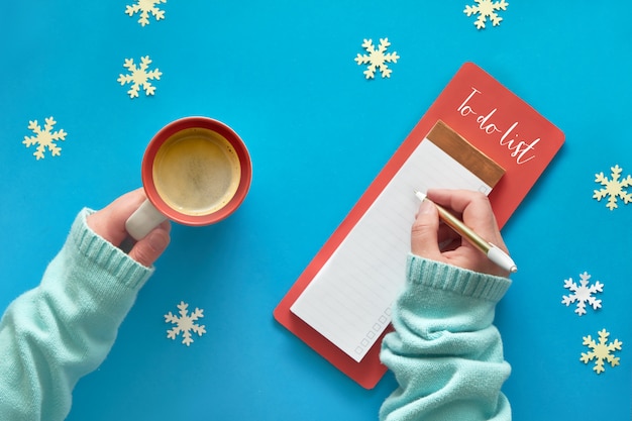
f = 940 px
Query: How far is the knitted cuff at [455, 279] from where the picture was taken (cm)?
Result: 79.1
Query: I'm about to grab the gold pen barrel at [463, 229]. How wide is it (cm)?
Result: 0.9
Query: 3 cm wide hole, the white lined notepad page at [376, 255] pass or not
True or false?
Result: False.
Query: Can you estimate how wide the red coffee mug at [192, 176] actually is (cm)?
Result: 9.2
